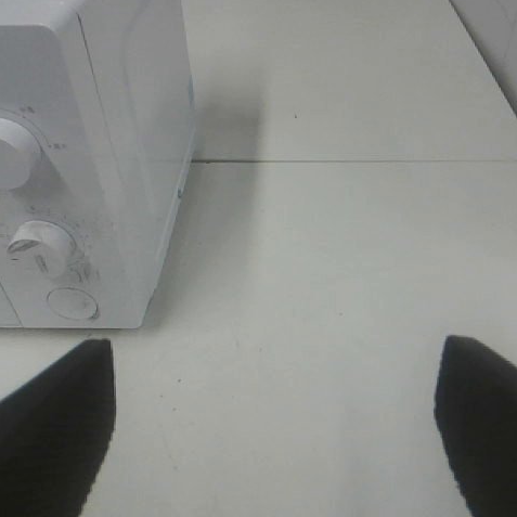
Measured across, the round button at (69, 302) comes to 3.5cm.
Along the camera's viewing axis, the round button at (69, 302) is 39.8cm out.
